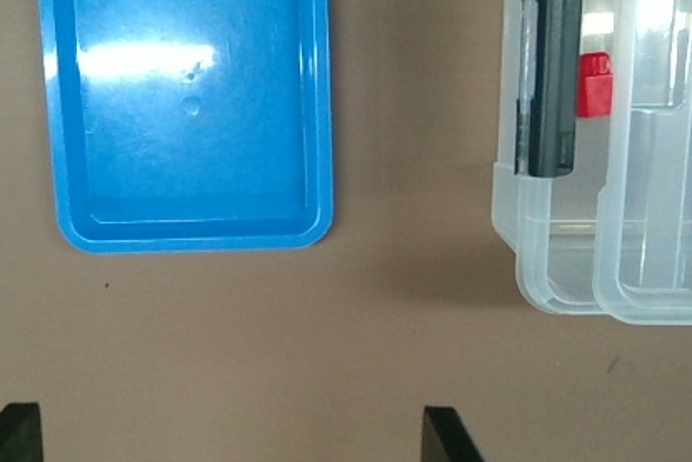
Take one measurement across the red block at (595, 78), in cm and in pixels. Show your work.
Actual size ~ 5.8 cm
Endpoints: (595, 52), (595, 117)
Size in the image = 117 - 52 = 65 px
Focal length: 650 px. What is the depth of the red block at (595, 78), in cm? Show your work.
Distance from the camera = focal length * actual size / size in the image = 650 * 5.8 / 65 = 58.0 cm
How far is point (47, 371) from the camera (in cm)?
66.9
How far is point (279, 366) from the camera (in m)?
0.66
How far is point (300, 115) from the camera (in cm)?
62.1
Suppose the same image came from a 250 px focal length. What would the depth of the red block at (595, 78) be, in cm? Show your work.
Distance from the camera = focal length * actual size / size in the image = 250 * 5.8 / 65 = 22.3 cm
